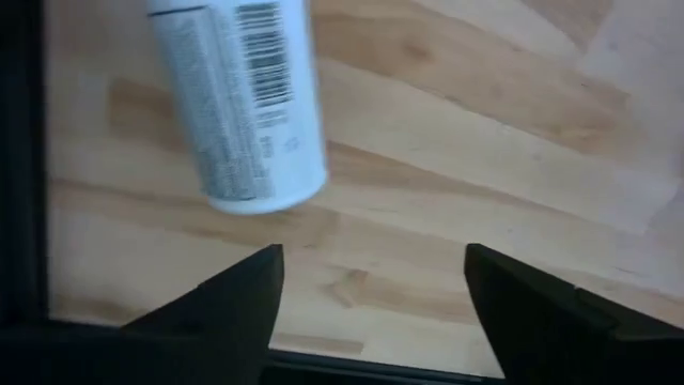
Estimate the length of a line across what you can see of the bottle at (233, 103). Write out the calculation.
True size ≈ 5.4 cm
Endpoints: (178, 110), (317, 93)
Apparent size = √((317 - 178)² + (110 - 93)²) = 140 px
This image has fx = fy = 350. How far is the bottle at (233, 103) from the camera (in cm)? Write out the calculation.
Distance = focal length × true size / apparent size = 350 × 5.4 / 140 = 13.5 cm
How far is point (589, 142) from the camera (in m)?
0.215
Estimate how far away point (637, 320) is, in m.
0.061
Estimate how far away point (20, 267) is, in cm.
20.8
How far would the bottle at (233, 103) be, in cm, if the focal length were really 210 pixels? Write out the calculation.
Distance = focal length × true size / apparent size = 210 × 5.4 / 140 = 8.1 cm
